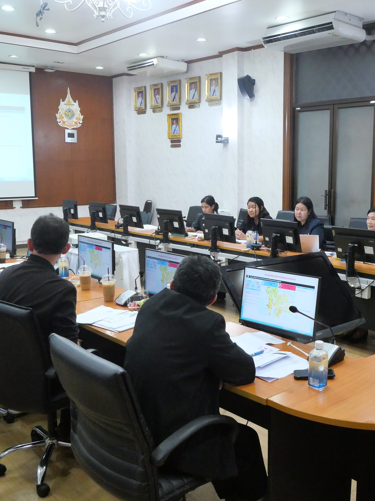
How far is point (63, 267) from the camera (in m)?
3.977
